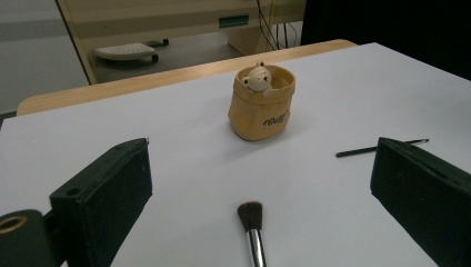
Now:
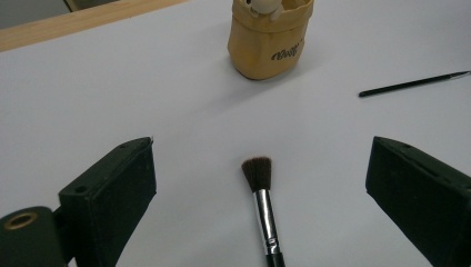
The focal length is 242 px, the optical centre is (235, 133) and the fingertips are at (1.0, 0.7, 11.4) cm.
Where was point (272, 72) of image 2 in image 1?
[264, 135]
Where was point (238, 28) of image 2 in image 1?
[237, 100]
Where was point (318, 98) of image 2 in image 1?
[302, 157]
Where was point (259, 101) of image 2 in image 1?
[253, 158]
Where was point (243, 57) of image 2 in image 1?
[241, 122]
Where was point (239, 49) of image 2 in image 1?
[237, 116]
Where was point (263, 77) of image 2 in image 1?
[257, 138]
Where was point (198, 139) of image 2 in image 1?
[199, 186]
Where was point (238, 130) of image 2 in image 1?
[234, 180]
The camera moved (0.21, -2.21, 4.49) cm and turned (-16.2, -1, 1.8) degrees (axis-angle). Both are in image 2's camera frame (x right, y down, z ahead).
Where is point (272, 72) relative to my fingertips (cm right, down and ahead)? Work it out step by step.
Match in image 1: (264, 135)
Lens distortion: small
Corrected for the turn = (264, 135) rotated by (16.2, 1, -1.8) degrees = (268, 64)
Parallax in y = 64 − 72 = -8 px, too small to triangulate
Depth ≈ 25.9 cm
Right of the camera = (x − centre x) × depth / focal length = (272 − 235) × 25.9 / 242 = 4.0 cm
Down from the camera = (y − centre y) × depth / focal length = (72 − 133) × 25.9 / 242 = -6.5 cm
Offset = (right, down, depth) − fingertips = (4.0, -6.5, 25.9) − (1.0, 0.7, 11.4) = (3.0, -7.2, 14.5) cm
Between the fingers? no
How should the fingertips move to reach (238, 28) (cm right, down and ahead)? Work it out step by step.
Match in image 1: (237, 100)
Lens distortion: small
Corrected for the turn = (237, 100) rotated by (16.2, 1, -1.8) degrees = (239, 25)
Parallax in y = 25 − 28 = -3 px, too small to triangulate
Depth ≈ 23.6 cm
Right of the camera = (x − centre x) × depth / focal length = (238 − 235) × 23.6 / 242 = 0.3 cm
Down from the camera = (y − centre y) × depth / focal length = (28 − 133) × 23.6 / 242 = -10.2 cm
Offset = (right, down, depth) − fingertips = (0.3, -10.2, 23.6) − (1.0, 0.7, 11.4) = (-0.7, -10.9, 12.2) cm
Between the fingers? no
